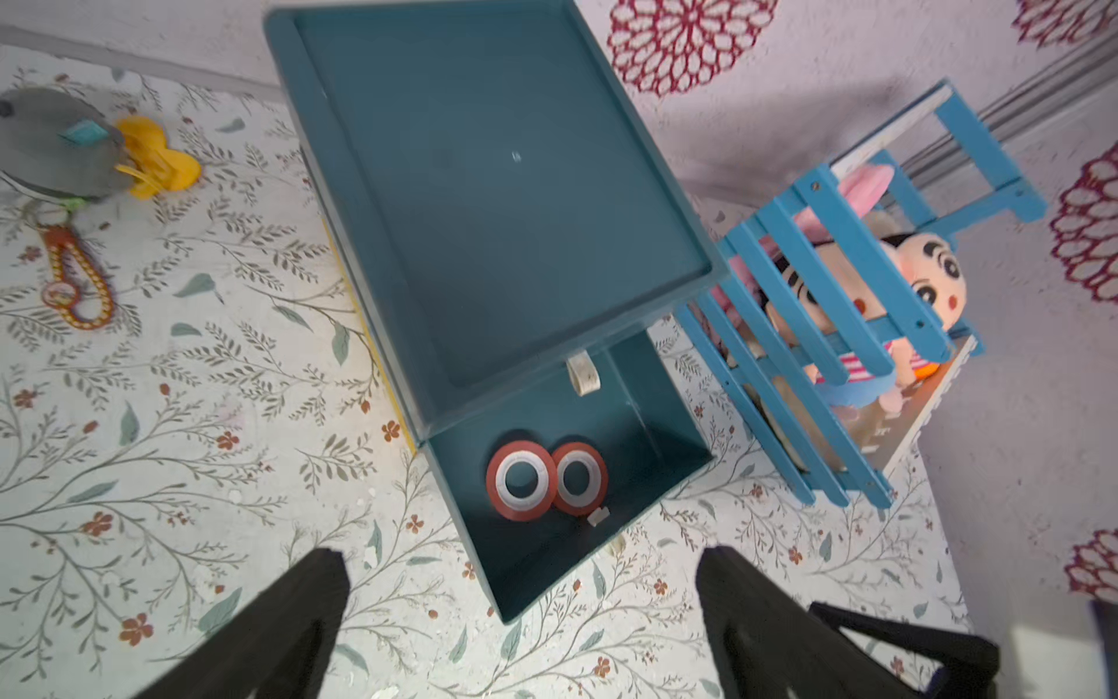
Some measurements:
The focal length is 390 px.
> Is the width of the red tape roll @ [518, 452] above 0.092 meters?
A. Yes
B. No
B. No
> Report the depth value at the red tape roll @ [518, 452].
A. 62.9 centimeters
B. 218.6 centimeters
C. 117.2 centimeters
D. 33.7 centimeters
D. 33.7 centimeters
